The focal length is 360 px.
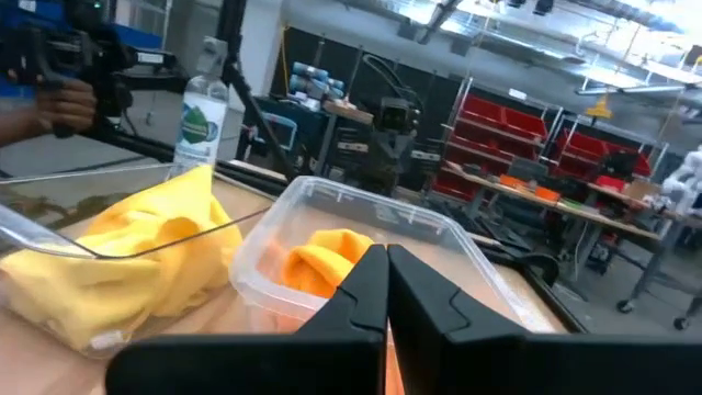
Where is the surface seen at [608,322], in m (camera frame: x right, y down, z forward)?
(1.960, 0.954, 2.712)

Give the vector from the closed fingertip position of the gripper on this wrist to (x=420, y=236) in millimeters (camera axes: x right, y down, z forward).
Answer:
(65, 25, 298)

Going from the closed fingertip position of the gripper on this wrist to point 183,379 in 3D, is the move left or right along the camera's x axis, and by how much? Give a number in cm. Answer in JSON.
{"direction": "left", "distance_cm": 2.8}

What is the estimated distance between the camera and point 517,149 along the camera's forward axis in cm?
385.7

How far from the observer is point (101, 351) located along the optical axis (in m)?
0.27

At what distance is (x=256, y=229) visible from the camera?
234 mm

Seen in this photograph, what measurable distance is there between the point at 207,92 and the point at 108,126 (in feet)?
1.08

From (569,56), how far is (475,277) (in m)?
4.74

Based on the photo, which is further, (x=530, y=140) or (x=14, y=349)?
(x=530, y=140)

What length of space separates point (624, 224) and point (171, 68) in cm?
352.9

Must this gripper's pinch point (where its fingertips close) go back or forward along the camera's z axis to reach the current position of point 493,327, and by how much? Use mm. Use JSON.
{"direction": "back", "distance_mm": 49}

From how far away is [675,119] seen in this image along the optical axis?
391.4 cm

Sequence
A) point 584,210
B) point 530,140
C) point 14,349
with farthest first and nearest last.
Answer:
point 530,140
point 584,210
point 14,349

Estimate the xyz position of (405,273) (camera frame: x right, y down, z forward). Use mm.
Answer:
(12, 18, 85)

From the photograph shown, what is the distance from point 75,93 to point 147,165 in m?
0.18

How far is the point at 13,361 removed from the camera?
0.26 metres

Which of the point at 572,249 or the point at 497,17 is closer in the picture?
the point at 572,249

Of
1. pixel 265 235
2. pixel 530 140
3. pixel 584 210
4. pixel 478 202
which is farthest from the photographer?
pixel 530 140

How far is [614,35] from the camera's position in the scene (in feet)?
12.80

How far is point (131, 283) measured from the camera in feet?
0.93

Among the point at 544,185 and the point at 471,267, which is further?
the point at 544,185

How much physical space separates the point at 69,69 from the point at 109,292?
0.45 m

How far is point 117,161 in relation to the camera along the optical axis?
67.0 cm

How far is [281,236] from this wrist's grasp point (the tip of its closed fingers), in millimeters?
189

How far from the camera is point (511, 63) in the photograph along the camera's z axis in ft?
13.63

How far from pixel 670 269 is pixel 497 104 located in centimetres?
216.3

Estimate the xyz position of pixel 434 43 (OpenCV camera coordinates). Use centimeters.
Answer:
(95.0, -182.6, 416.3)
